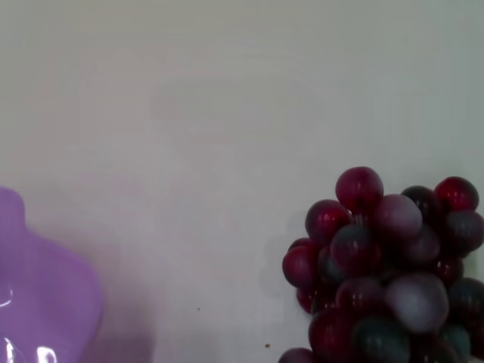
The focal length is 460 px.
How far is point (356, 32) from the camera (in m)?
0.305
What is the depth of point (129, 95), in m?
0.321
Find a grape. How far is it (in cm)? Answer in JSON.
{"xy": [365, 196], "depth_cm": 18.4}
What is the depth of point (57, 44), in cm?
36.8
